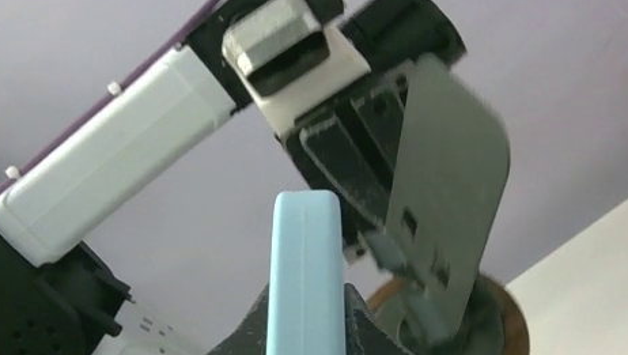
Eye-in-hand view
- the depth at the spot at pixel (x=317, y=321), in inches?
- 3.7 in from the camera.
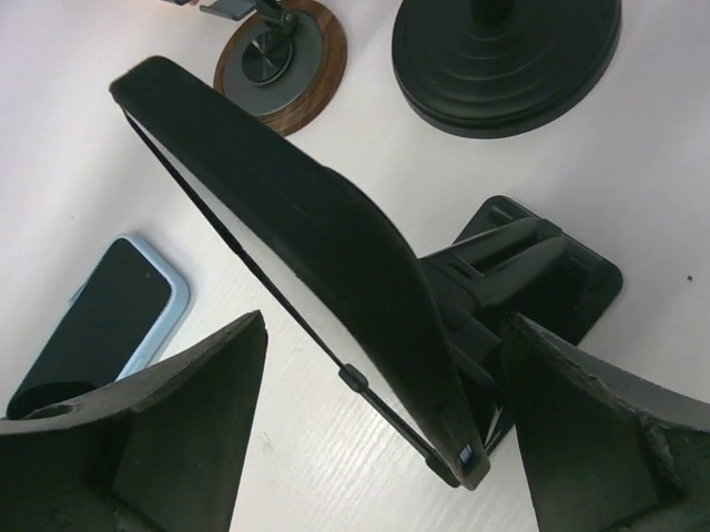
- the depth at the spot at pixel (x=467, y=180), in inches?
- 9.1 in from the camera.
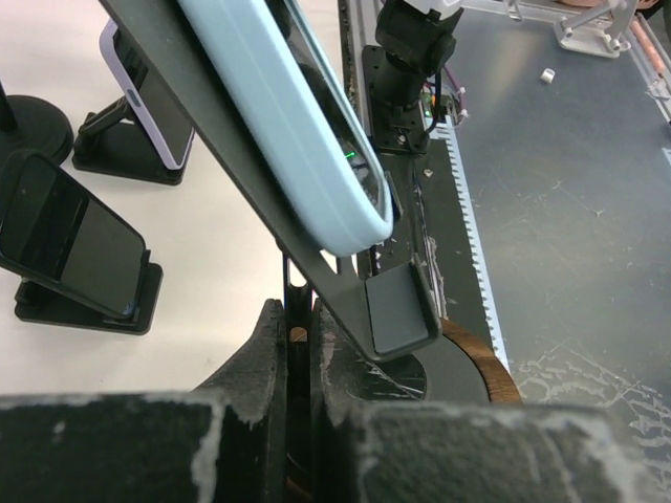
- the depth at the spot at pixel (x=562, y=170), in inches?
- 24.6 in from the camera.
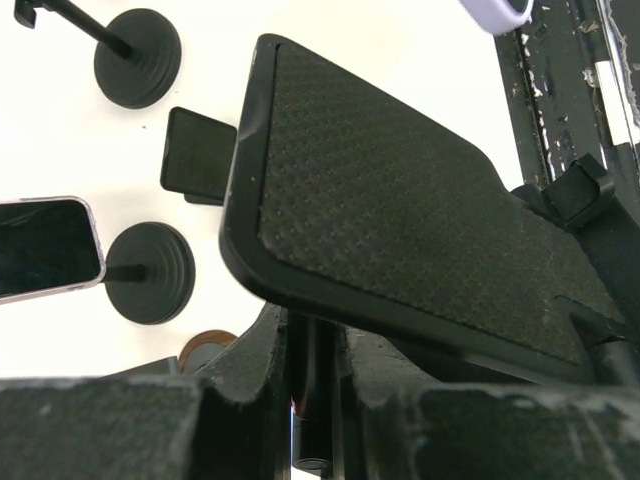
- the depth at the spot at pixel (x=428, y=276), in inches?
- 2.7 in from the camera.
